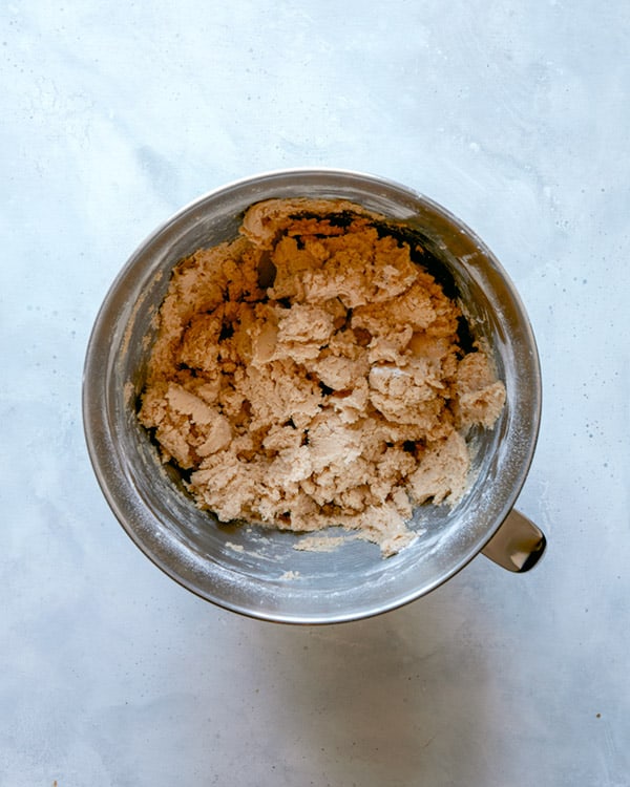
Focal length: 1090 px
From the image, the width of the cookie dough @ (315,376) is estimated at 20 centimetres.
From the image, the width of the bowl handle @ (517,544) is estimated at 3 centimetres.
The picture puts the cookie dough @ (315,376) at a depth of 59 centimetres.
